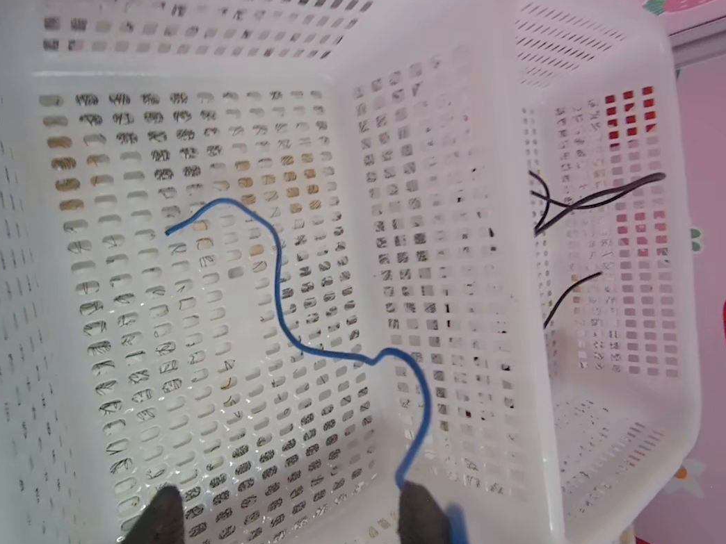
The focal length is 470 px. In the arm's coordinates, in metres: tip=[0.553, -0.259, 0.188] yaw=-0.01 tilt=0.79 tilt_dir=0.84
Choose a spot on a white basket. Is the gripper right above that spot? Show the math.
White basket: pixel (590, 44)
Going straight down, the gripper lands at: (103, 385)
Error right in the image: about 0.360 m
Error up in the image: about 0.234 m
Image right, in the arm's axes = (cos(yaw), sin(yaw)) = (cos(-0.01), sin(-0.01)) = (1.000, -0.010)
Image up, in the arm's axes = (-sin(yaw), cos(yaw)) = (0.010, 1.000)
Move = error right * image right + error up * image up = 0.360 * (1.000, -0.010) + 0.234 * (0.010, 1.000) = (0.362, 0.230) m
Goal = tip + move = (0.553, -0.259) + (0.362, 0.230) = (0.915, -0.029) m
Length of the move = sqrt(0.362^2 + 0.230^2) = 0.429 m
Lined up (within 0.02 m)? 0.429 >= 0.02, so no
